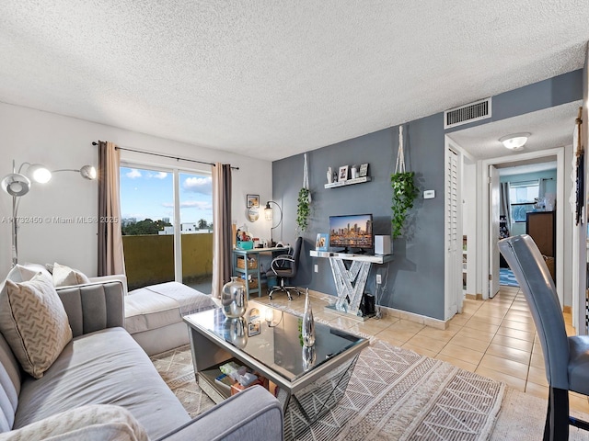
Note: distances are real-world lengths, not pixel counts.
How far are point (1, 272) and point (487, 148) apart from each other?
5841mm

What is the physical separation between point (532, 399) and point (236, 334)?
202 centimetres

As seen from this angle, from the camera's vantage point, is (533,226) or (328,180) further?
(533,226)

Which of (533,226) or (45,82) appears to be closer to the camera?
(45,82)

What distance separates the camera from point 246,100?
8.91 feet

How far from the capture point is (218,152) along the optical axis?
4480 millimetres

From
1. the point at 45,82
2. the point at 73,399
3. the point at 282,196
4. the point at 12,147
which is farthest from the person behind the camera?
the point at 282,196

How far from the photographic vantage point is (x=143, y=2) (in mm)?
1518

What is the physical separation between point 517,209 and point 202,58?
26.9 ft

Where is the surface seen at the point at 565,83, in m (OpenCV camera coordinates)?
(2.34, -1.19, 2.26)

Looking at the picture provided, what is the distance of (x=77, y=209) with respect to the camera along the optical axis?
313cm

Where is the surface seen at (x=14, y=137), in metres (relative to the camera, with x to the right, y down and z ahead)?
(-2.97, -0.88, 2.77)

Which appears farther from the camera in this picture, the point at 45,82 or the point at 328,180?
the point at 328,180

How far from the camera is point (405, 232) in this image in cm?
334

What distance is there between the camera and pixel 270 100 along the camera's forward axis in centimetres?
272

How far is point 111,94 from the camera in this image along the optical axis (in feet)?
8.35

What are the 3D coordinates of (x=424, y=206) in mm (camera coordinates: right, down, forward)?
(1576, -173, 3162)

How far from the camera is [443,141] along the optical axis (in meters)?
3.00

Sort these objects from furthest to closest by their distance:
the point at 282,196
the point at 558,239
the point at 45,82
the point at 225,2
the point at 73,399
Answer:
the point at 282,196
the point at 558,239
the point at 45,82
the point at 225,2
the point at 73,399

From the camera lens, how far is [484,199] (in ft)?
12.9

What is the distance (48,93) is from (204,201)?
2.24 m

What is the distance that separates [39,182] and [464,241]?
563cm

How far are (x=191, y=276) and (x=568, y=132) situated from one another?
5.20 metres
